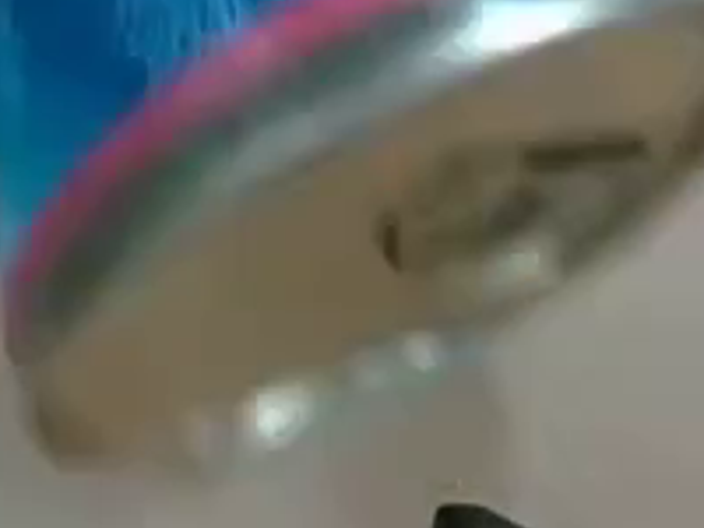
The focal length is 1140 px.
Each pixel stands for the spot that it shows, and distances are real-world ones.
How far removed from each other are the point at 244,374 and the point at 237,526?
0.038 meters

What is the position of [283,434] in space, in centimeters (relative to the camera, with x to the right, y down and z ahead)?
(-1.0, 2.5, 16.9)

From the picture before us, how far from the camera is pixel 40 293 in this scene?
101 mm

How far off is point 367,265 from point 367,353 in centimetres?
4.0

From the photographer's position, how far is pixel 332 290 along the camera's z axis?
124 mm

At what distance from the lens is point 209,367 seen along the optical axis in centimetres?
12.8

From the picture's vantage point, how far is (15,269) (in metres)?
0.103

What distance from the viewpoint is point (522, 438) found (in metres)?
0.170

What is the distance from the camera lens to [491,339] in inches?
6.87

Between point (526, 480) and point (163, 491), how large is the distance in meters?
0.051

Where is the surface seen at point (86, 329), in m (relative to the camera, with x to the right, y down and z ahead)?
(-0.024, 0.006, 0.101)

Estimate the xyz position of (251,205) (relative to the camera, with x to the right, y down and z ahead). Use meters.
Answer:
(-0.008, -0.005, 0.096)

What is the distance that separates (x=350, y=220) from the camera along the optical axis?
0.357 feet

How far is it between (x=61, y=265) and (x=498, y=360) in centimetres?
8.9

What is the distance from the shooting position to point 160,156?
94 mm

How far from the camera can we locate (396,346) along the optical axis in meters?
0.165
